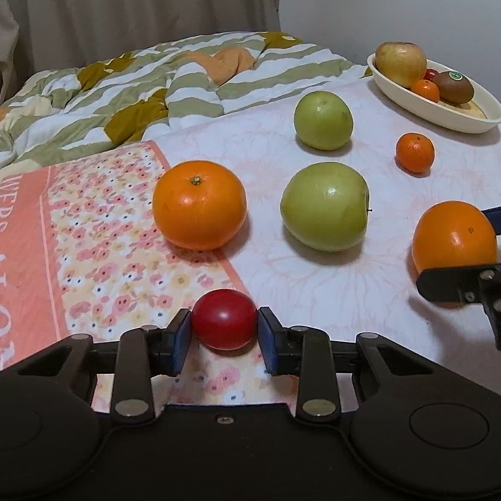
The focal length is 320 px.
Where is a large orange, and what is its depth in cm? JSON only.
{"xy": [198, 200], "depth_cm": 17.6}
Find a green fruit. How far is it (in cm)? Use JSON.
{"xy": [326, 200], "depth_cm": 16.5}
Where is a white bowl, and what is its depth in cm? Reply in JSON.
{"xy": [437, 113], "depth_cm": 26.3}
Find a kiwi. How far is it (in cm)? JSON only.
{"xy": [456, 88], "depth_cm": 29.4}
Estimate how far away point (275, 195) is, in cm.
23.0
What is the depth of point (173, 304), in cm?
18.0
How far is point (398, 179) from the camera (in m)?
0.234
